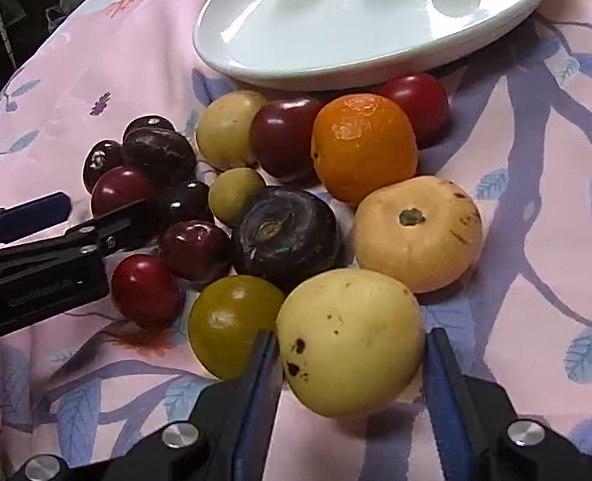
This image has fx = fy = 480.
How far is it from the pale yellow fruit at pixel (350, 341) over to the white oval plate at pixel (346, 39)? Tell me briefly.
I get 228 mm.
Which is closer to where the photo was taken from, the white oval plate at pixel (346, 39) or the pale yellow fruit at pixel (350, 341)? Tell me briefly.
That's the pale yellow fruit.
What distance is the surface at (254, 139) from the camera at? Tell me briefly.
It's about 220 mm away.
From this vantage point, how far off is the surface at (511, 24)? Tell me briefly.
I'd estimate 204 mm.
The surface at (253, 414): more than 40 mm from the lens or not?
yes
